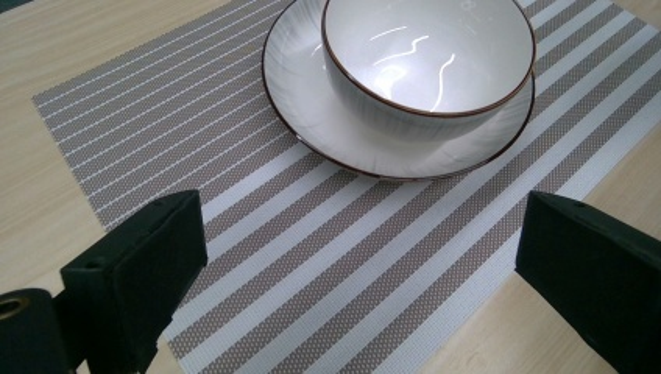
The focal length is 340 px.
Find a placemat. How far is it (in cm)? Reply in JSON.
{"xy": [328, 264], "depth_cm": 20.0}
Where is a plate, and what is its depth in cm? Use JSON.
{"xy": [312, 117], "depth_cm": 23.1}
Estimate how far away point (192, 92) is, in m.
0.251
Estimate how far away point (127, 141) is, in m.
0.232
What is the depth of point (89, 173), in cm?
22.1
